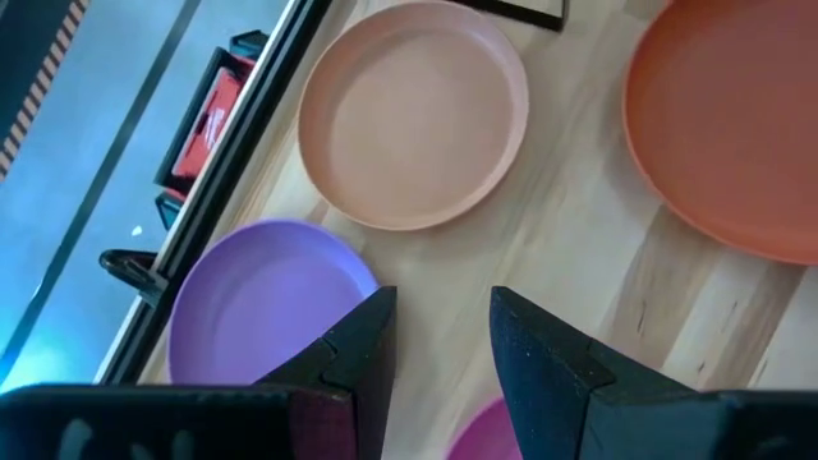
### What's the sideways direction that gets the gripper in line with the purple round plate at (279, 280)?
left

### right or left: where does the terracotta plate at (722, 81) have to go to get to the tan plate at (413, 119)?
left

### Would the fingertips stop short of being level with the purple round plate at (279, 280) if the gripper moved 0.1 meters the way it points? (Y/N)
Y

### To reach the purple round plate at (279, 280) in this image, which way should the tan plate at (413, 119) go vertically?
down

